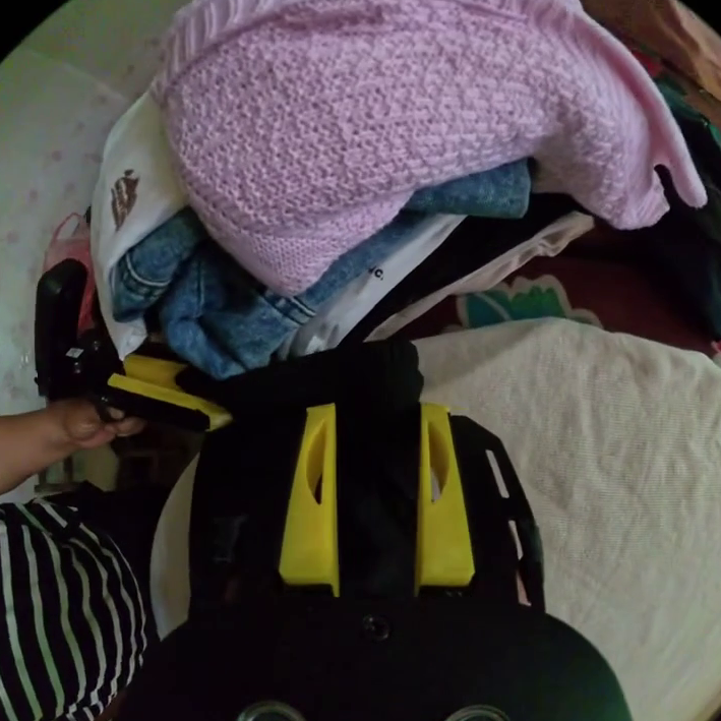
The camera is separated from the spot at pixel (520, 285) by 10.8 inches.
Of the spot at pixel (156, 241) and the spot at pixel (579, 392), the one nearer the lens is the spot at pixel (156, 241).
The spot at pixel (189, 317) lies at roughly 7.4 inches from the camera.
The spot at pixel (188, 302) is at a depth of 7.0 inches.
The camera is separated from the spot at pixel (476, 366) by 7.7 inches.
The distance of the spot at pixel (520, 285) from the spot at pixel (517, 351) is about 5.2 inches.
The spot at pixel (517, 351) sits 7.3 inches from the camera.
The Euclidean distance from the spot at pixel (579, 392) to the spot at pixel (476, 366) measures 3.1 inches.
